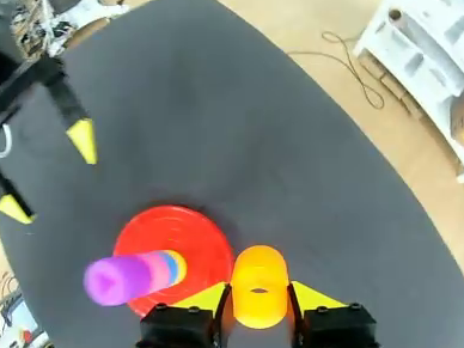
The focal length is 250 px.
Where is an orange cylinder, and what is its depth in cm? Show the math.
Pixel: (261, 274)
Endpoints: (231, 287), (287, 287)
Apparent size = 287 - 231 = 56 px
Real size ≈ 2.6 cm
Distance from the camera = focal length × real size / apparent size = 250 × 2.6 / 56 = 11.6 cm
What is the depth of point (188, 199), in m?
0.35
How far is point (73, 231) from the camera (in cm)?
31.0
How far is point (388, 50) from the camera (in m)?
1.18
